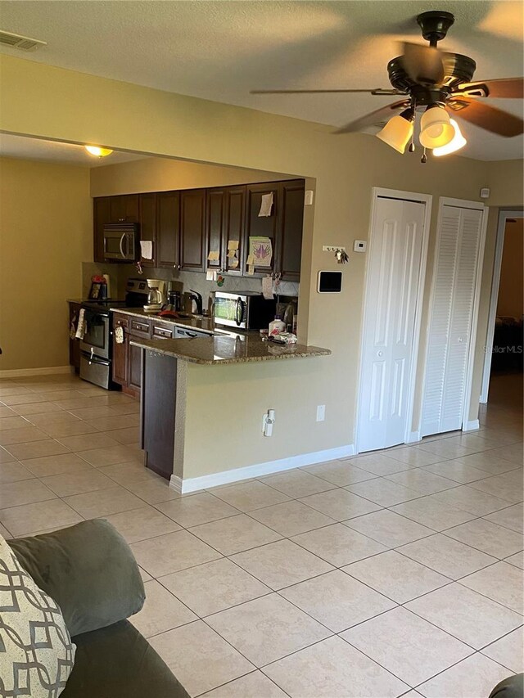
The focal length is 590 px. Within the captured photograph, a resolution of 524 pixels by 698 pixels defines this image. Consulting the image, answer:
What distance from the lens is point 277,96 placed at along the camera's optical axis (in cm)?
341

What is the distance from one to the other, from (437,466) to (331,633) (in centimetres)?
244

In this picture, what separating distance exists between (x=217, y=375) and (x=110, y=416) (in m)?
1.98

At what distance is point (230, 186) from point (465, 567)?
358 cm

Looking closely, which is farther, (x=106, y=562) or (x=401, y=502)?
(x=401, y=502)

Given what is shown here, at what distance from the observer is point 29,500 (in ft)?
12.0

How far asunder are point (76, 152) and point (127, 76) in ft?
9.92

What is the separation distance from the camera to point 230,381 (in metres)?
4.05

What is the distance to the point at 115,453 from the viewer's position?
14.9 ft

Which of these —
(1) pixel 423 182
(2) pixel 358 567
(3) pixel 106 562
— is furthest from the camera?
(1) pixel 423 182

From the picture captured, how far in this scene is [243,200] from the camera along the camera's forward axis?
16.6ft

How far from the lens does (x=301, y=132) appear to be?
402cm

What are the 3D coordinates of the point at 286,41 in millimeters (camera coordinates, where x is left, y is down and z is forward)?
(-103, -1316, 2520)

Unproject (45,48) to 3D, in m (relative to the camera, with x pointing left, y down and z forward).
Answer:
(1.02, -1.41, 2.77)

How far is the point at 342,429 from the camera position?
471 cm

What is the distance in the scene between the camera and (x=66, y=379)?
273 inches

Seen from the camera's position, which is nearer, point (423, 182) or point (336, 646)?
point (336, 646)

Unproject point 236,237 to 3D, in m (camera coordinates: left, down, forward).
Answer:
(0.23, -0.98, 5.20)

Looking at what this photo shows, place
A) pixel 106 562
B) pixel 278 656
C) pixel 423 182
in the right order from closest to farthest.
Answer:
1. pixel 106 562
2. pixel 278 656
3. pixel 423 182

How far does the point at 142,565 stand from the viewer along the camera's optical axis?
116 inches

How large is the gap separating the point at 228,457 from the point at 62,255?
4.16 m

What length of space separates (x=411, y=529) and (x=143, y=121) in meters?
2.85
